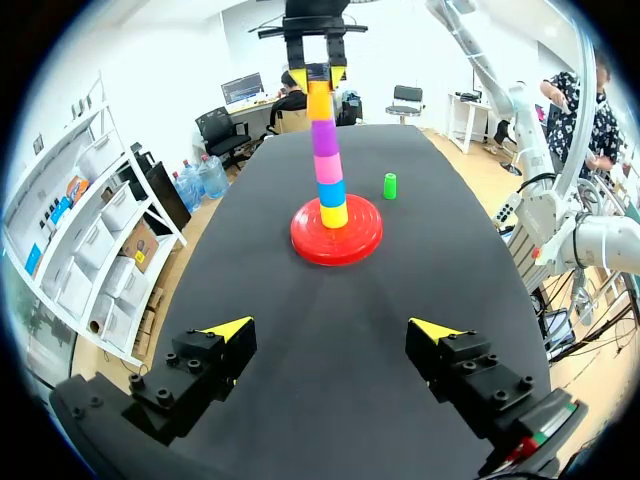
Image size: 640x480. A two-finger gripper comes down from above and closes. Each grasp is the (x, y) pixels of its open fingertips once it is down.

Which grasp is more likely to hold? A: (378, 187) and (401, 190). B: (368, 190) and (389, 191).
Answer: A

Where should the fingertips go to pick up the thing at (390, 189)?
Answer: [[379, 187], [399, 189]]

